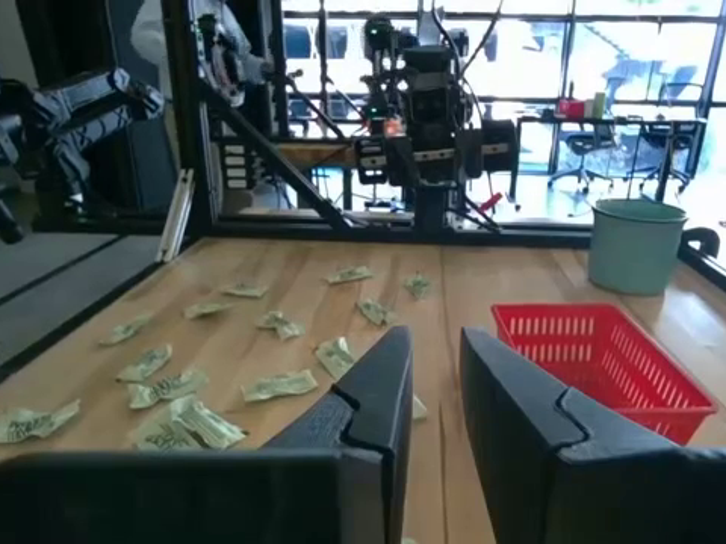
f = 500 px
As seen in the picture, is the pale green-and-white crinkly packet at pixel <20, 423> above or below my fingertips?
Below
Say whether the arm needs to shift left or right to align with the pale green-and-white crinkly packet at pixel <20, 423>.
left
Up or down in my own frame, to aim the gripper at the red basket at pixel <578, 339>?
down
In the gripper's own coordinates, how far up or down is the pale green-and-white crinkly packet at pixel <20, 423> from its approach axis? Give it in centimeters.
down 16.9
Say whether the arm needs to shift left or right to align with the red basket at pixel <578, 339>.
right
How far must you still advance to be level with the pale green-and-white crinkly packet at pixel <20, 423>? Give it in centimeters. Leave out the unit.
19.1
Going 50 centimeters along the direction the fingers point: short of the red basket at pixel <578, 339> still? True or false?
False
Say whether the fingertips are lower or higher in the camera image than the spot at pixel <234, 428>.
Higher
